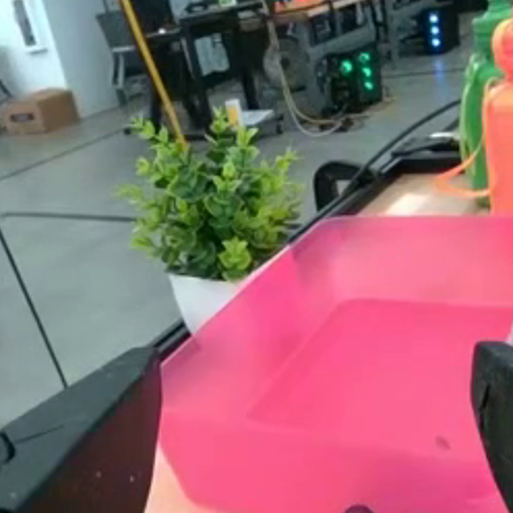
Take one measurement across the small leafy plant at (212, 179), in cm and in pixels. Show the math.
Physical size ~ 10.8 cm
Edges: (192, 276), (226, 119)
Size in pixels = sqrt((226 - 192)**2 + (276 - 119)**2) = 161 px
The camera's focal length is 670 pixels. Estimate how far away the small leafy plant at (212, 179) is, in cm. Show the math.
Depth = focal length * physical size / size in pixels = 670 * 10.8 / 161 = 44.9 cm
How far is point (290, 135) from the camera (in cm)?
414.3
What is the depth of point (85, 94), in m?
5.889
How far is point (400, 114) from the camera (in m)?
3.937
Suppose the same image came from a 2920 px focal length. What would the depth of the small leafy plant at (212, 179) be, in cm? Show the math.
Depth = focal length * physical size / size in pixels = 2920 * 10.8 / 161 = 195.9 cm
